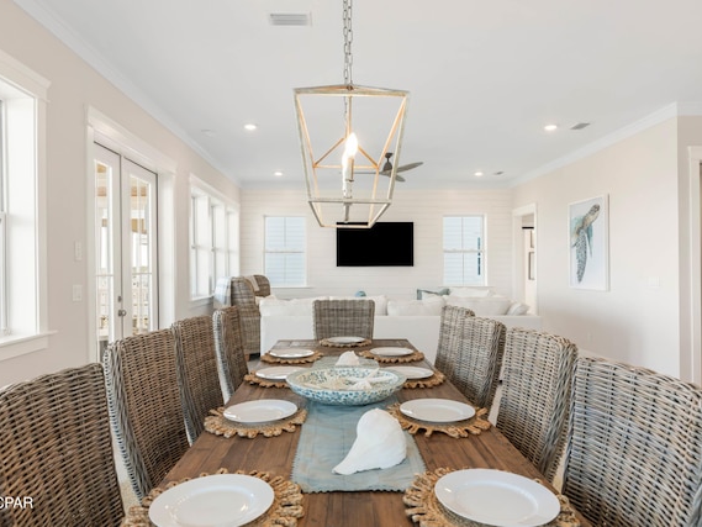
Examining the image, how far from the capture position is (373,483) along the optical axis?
103 cm

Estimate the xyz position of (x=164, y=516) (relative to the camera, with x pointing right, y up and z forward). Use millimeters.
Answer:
(-353, -478, 856)

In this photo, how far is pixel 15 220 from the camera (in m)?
2.53

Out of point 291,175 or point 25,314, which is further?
point 291,175

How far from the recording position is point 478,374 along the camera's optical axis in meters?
2.04

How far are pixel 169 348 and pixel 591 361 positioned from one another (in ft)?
4.42

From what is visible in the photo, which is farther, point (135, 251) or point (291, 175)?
point (291, 175)

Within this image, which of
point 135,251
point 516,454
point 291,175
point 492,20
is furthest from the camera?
point 291,175

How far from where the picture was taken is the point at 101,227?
12.0 ft

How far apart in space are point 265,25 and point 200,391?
2.24m

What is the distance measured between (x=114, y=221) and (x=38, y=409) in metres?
3.27

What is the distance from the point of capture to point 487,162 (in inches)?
271

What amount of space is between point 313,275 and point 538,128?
15.1 feet

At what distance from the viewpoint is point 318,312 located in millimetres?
3194

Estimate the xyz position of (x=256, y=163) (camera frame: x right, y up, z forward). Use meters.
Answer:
(-1.43, 1.50, 6.84)

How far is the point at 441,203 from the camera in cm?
859

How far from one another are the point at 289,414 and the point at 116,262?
9.93 ft

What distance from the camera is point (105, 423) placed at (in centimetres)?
112

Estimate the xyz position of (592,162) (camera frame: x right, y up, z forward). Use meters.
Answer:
(3.04, 1.27, 5.84)

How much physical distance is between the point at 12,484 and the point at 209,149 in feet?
18.7

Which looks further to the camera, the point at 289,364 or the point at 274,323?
the point at 274,323

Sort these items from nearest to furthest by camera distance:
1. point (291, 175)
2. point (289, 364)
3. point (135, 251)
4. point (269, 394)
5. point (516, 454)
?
point (516, 454) → point (269, 394) → point (289, 364) → point (135, 251) → point (291, 175)

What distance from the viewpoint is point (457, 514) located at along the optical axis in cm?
86
